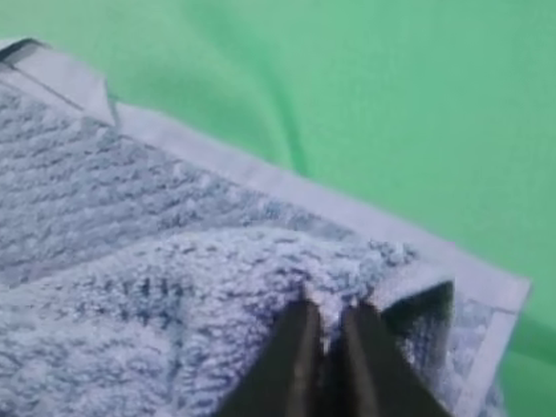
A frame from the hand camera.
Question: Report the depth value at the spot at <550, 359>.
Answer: 23.1cm

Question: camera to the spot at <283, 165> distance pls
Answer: 25.9cm

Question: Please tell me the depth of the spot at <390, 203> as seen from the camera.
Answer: 25.2cm

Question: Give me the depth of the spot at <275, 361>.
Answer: 9.7cm

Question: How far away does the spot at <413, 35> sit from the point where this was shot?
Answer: 26.9cm

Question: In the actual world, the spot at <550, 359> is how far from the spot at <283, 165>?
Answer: 12.1cm

